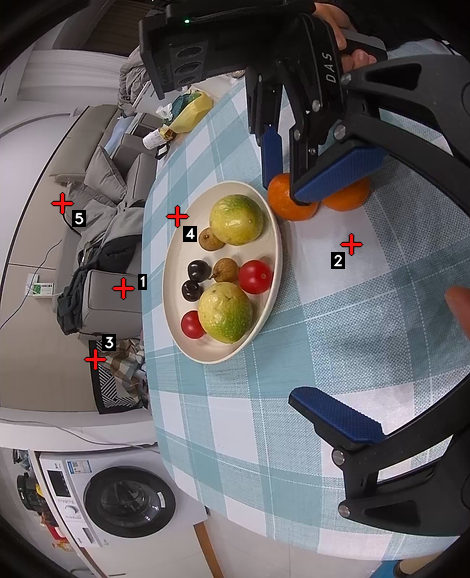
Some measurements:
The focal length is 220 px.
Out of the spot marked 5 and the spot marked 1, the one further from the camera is the spot marked 5.
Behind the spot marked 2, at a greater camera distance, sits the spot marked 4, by 22 centimeters.
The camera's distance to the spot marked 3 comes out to 127 centimeters.
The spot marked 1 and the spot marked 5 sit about 136 centimeters from each other.
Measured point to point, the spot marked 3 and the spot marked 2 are 157 centimeters apart.
